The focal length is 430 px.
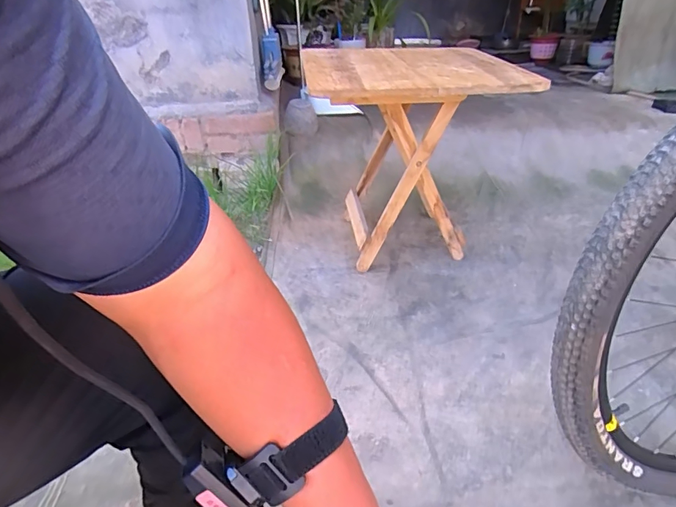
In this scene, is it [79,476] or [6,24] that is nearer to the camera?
[6,24]

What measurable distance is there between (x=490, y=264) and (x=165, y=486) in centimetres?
93.7

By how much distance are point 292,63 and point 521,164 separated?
5.699ft

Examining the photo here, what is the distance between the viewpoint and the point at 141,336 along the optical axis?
0.923 feet

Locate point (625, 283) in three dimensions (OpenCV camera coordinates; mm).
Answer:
(282, 30, 401)

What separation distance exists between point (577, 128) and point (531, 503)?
1454 mm

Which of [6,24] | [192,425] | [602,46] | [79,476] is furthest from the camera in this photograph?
[602,46]

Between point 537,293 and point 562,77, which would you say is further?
point 562,77

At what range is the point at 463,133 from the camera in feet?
5.909

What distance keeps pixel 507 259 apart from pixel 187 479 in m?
1.051

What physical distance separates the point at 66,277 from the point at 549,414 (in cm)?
78.4

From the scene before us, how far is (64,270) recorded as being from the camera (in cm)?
21.7

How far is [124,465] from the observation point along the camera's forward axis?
0.758 metres

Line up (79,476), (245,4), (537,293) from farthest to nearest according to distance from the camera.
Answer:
1. (245,4)
2. (537,293)
3. (79,476)

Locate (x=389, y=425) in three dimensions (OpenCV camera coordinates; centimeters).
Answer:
(9.4, 30.8, 76.5)

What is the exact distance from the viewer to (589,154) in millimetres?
1576

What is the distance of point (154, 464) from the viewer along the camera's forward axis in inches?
17.19

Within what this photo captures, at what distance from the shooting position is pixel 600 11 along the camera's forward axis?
221.0cm

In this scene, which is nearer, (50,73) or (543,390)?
(50,73)

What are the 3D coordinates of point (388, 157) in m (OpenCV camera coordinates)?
(0.212, -0.391, 1.745)

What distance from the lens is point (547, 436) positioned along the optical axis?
713mm

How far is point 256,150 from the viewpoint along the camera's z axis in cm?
161.6

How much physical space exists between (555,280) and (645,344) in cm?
25.5
